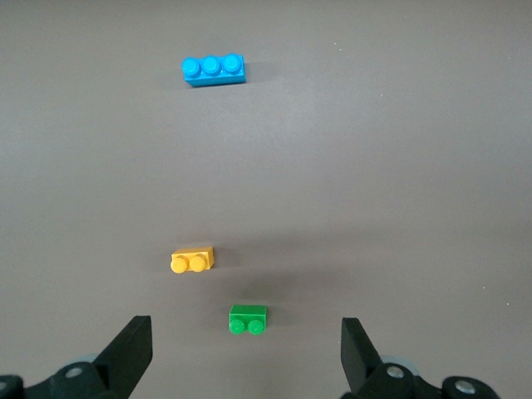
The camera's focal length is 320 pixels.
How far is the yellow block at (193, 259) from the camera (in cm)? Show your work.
True size ≈ 6.8 cm
Endpoints: (171, 261), (213, 258)
Size in the image = √((213 − 171)² + (261 − 258)²) = 42 px
Depth = focal length × true size ÷ size in the image = 320 × 6.8 ÷ 42 = 51.8 cm
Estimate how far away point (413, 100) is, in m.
0.53
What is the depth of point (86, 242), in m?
0.58
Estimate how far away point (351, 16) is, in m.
0.52
